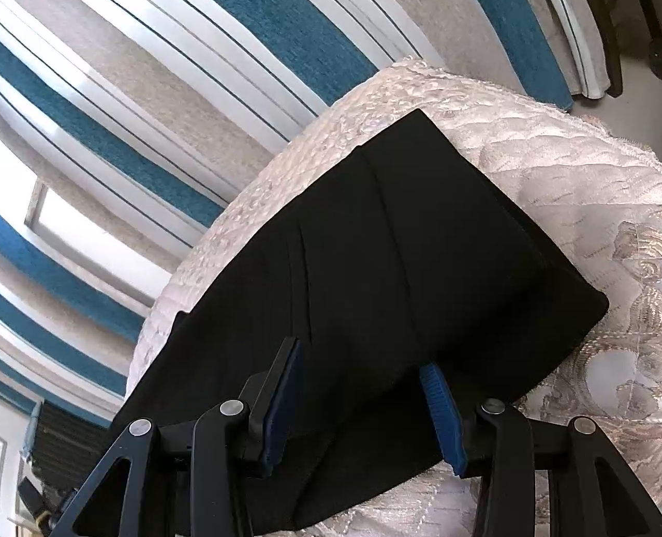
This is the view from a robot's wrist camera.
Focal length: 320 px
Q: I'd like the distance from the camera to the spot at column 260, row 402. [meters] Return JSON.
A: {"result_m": 0.082}
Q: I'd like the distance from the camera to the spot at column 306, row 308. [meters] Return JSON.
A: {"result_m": 0.169}
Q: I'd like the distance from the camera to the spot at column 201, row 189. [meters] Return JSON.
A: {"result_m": 0.593}
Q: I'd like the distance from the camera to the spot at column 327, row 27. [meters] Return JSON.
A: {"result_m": 0.424}
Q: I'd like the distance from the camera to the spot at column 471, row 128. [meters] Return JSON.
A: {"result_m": 0.187}
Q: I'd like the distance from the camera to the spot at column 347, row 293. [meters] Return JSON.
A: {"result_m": 0.153}
